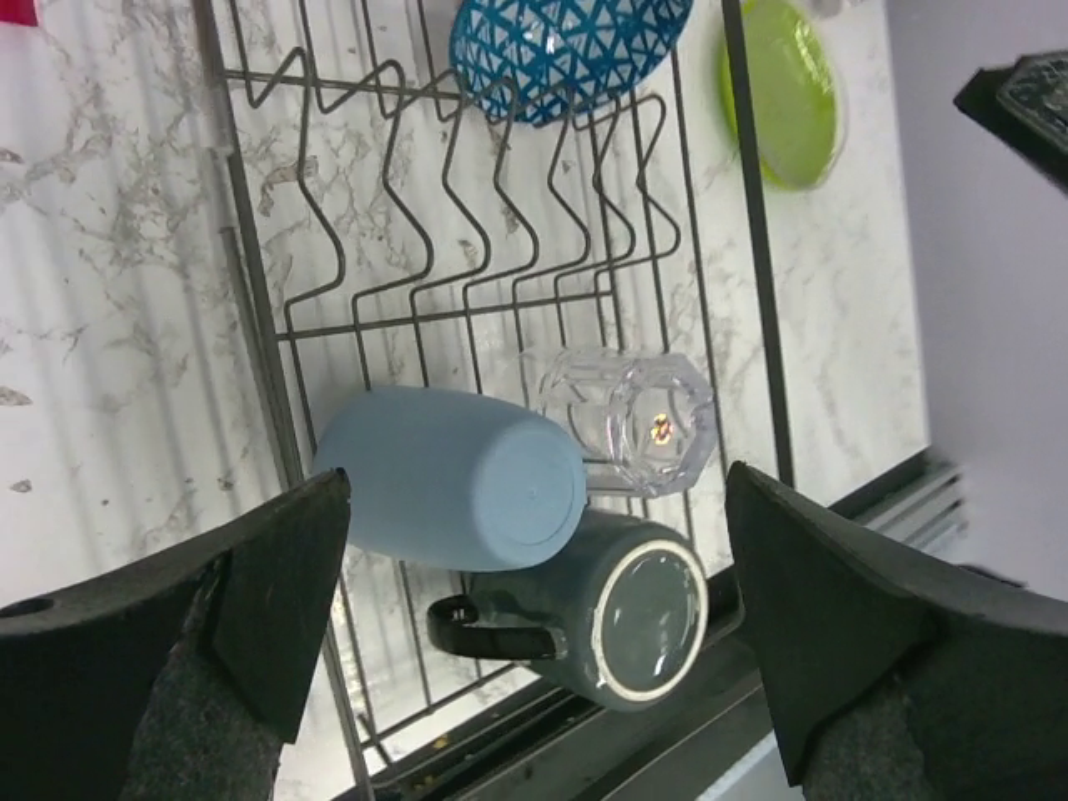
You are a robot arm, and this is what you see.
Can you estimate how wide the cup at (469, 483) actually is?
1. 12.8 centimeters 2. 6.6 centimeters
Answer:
2. 6.6 centimeters
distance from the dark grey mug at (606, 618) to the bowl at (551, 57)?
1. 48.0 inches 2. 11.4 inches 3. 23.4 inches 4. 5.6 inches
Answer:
2. 11.4 inches
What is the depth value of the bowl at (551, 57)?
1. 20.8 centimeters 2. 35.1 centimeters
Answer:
2. 35.1 centimeters
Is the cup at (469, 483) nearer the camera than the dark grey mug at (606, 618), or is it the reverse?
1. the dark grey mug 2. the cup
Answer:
2. the cup
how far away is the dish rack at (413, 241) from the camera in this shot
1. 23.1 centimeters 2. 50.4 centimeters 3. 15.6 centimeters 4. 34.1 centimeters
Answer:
4. 34.1 centimeters
